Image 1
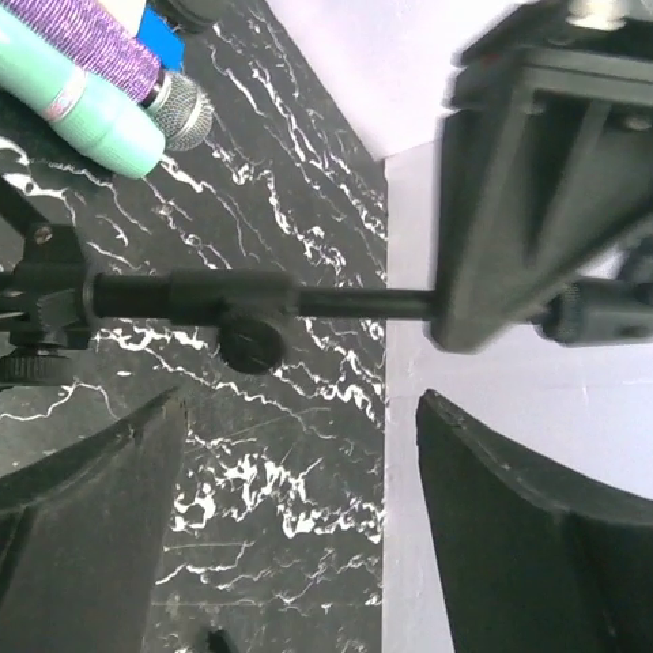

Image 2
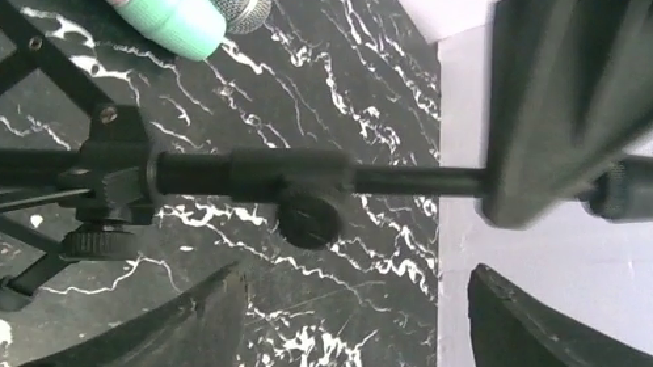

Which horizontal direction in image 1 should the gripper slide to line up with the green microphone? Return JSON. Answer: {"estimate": "left"}
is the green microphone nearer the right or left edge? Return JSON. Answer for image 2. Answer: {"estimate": "left"}
